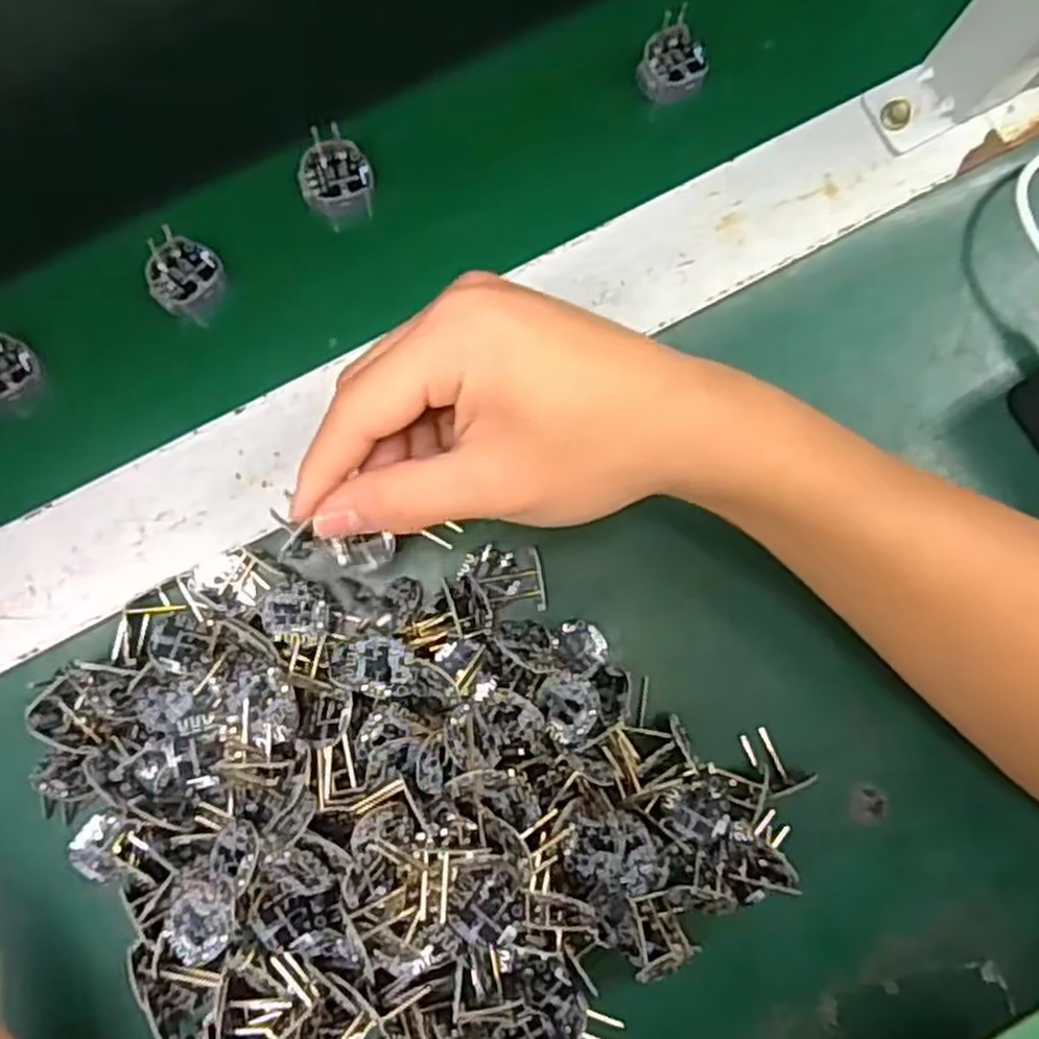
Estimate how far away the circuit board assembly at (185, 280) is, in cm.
33.1
